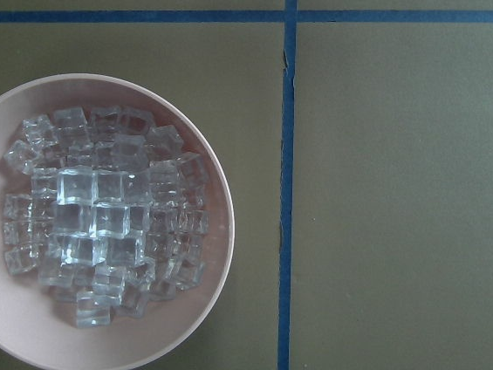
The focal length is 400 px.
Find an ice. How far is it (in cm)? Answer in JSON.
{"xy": [20, 156], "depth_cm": 30.8}
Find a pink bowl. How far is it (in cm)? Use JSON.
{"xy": [9, 308], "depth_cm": 29.8}
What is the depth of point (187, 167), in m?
0.305
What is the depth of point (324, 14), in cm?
34.6
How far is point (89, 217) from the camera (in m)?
0.297
